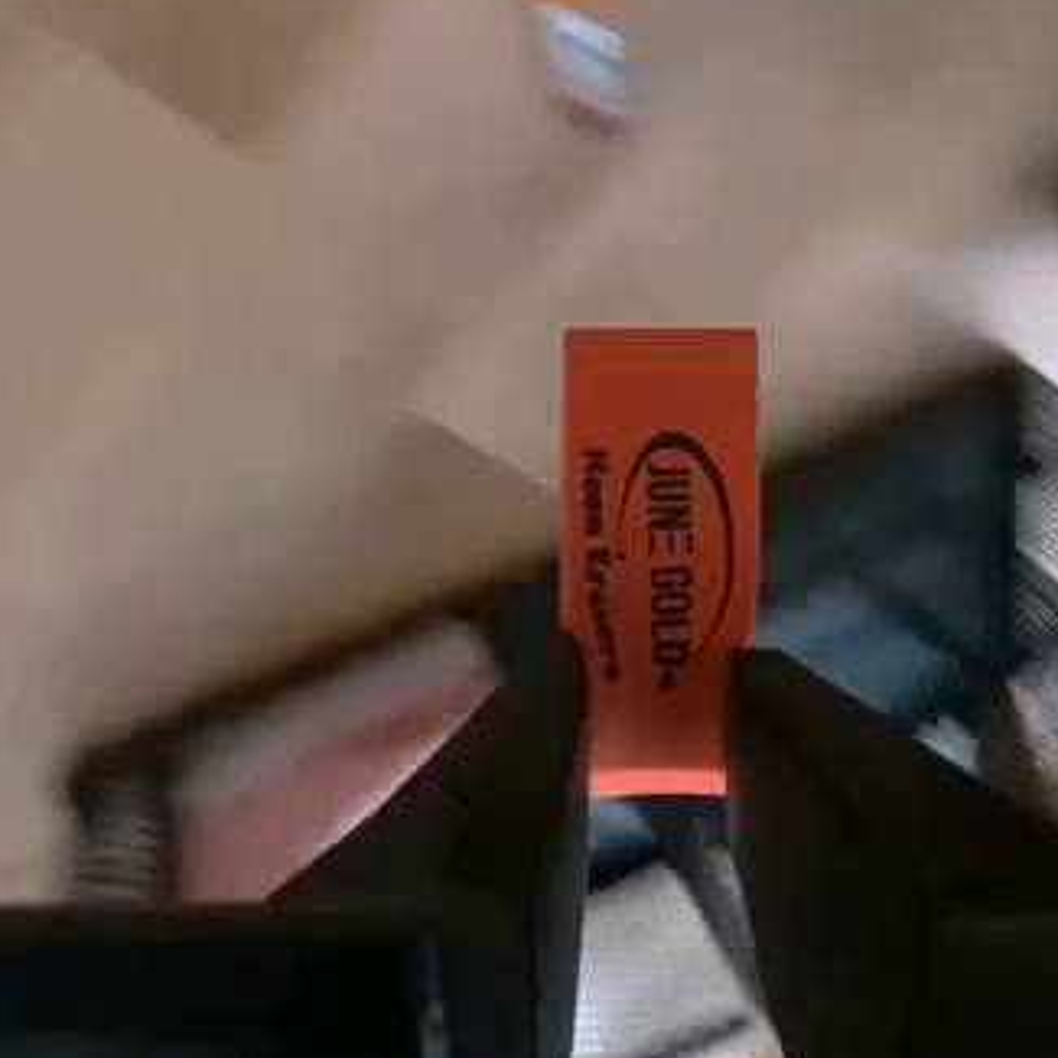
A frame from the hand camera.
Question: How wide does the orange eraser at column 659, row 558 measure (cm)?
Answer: 1.8

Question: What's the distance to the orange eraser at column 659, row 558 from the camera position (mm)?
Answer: 97

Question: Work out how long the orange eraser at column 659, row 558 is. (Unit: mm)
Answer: 43

